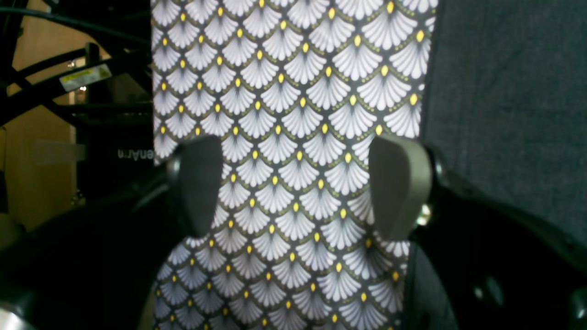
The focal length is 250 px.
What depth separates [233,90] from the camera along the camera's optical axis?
20.9 cm

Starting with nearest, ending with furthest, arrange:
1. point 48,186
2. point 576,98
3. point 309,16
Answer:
point 576,98
point 309,16
point 48,186

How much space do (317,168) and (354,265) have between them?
0.248ft

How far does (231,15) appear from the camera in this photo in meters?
0.207

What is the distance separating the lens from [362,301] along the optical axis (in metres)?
0.179

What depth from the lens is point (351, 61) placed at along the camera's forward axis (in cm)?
17.4

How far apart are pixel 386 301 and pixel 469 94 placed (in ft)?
0.480

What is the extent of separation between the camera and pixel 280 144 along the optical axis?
0.644ft

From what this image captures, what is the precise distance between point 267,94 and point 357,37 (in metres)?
0.078

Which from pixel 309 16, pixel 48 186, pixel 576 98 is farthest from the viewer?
pixel 48 186

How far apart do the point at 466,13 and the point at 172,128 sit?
0.241 m

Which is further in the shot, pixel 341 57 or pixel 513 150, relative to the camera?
pixel 341 57

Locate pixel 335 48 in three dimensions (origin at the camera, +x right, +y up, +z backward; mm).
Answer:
(27, 85, -177)

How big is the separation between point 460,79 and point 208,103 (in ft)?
0.622

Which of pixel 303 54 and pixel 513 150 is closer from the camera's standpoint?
pixel 513 150

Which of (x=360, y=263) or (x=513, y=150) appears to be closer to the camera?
(x=513, y=150)

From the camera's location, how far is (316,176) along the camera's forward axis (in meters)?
0.186

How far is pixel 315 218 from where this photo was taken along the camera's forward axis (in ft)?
0.616

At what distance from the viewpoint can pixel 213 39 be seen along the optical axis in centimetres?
21.5

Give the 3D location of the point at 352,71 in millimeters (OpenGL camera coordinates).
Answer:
(38, 67, -174)

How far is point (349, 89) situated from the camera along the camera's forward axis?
17.5 cm

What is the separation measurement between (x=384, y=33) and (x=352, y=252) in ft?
0.500

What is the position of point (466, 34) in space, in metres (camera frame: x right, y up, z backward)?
(0.101, 0.080, -0.149)
